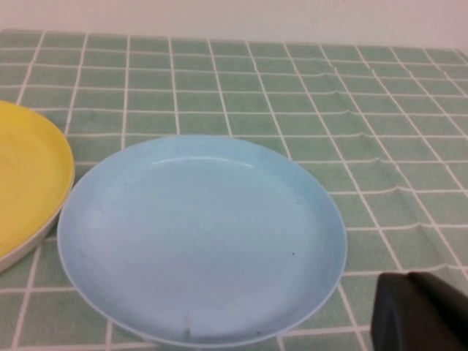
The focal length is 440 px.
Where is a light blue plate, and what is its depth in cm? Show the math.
Pixel: (202, 241)
Edge pixels: (58, 241), (346, 241)
Size in pixels = 346 − 58 = 288 px
Real size ≈ 18.3 cm
Distance = focal length × real size / size in pixels = 440 × 18.3 / 288 = 28.0 cm
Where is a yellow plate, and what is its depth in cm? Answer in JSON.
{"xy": [36, 156], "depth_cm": 33.7}
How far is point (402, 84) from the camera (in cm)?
50.7
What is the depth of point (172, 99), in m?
0.424
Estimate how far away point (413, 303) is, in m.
0.093
